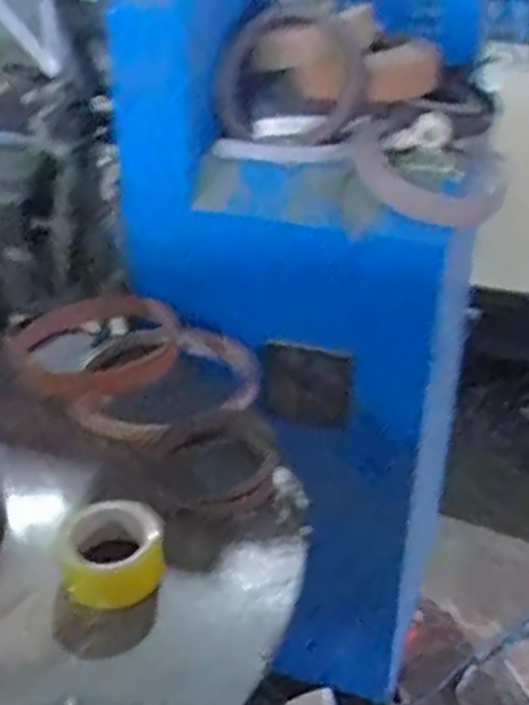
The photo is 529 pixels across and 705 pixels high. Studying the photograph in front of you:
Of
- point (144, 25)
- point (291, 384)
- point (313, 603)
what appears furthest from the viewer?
point (313, 603)

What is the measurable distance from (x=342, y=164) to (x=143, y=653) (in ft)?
2.119

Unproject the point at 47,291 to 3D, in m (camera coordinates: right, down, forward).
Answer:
(-0.412, -0.115, 1.598)

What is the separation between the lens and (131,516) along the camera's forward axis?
852mm

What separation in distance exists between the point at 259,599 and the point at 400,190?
60.6cm

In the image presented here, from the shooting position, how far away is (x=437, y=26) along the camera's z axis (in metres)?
1.495

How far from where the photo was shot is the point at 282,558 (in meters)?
0.852

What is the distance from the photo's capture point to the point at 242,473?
3.323ft

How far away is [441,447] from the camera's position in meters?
1.973

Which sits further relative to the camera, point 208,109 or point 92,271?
point 92,271

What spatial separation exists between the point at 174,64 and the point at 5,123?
0.469 meters

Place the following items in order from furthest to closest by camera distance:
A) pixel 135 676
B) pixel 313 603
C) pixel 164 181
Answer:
pixel 313 603 → pixel 164 181 → pixel 135 676

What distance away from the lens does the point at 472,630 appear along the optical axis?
2024 mm

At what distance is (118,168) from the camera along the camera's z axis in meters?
1.242

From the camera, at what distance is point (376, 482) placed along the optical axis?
1494 mm

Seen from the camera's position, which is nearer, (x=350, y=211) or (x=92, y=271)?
(x=350, y=211)

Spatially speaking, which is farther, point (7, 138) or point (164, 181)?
point (7, 138)

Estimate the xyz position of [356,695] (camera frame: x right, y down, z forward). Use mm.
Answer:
(179, 666, 1612)

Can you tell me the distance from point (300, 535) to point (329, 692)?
781 millimetres

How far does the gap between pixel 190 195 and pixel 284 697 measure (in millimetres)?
1014

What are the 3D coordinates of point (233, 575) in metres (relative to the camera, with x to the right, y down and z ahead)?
(-0.031, 0.222, 0.828)

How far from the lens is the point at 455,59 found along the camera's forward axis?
4.822ft

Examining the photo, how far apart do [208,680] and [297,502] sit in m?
0.271
